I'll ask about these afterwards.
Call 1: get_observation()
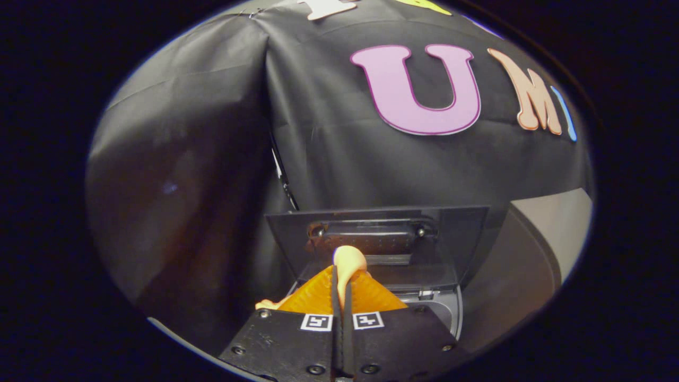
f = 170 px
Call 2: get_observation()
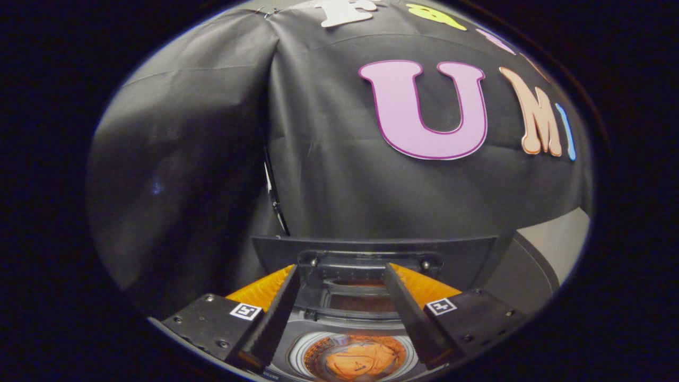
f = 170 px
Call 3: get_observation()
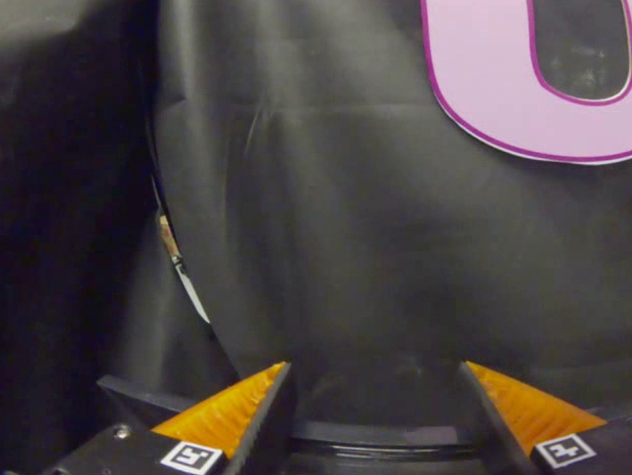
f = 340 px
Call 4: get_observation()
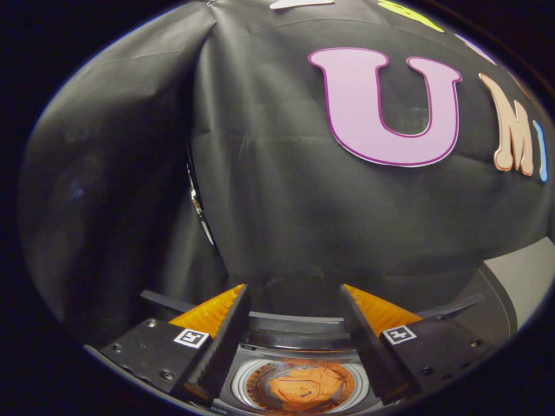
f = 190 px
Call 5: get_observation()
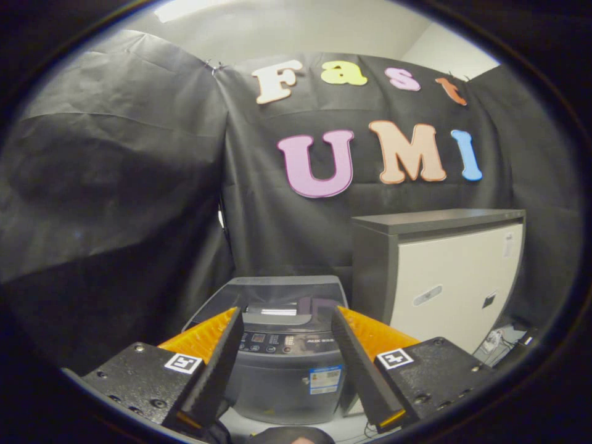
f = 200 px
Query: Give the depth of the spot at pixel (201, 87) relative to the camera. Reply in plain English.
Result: The distance from the camera to the spot at pixel (201, 87) is 282 mm.
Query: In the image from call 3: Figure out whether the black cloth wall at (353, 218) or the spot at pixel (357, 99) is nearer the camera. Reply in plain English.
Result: The spot at pixel (357, 99) and the black cloth wall at (353, 218) differ in depth, and the closer of them is the spot at pixel (357, 99).
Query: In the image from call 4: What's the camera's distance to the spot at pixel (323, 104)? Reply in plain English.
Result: The distance between the camera and the spot at pixel (323, 104) comes out to 255 mm.
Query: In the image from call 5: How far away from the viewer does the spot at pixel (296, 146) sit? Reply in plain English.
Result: The spot at pixel (296, 146) appears at a camera distance of 329 mm.
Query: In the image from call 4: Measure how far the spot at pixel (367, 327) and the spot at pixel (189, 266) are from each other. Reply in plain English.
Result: The distance separating the spot at pixel (367, 327) and the spot at pixel (189, 266) is roughly 362 mm.
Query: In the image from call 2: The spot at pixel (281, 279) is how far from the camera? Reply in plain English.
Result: The spot at pixel (281, 279) has a depth from the camera of 110 mm.
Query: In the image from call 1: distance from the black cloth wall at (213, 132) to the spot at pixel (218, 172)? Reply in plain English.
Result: The estimated distance from the spot at pixel (218, 172) to the black cloth wall at (213, 132) is 93 mm.
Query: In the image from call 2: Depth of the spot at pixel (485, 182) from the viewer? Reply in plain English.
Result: The depth of the spot at pixel (485, 182) is 320 mm.
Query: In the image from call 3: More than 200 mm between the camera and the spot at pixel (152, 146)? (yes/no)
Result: Yes
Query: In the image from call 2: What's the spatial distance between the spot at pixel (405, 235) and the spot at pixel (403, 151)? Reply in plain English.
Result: The distance of the spot at pixel (405, 235) from the spot at pixel (403, 151) is about 239 mm.
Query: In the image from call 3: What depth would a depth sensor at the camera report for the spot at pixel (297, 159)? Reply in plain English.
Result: The spot at pixel (297, 159) is at a depth of 324 mm.
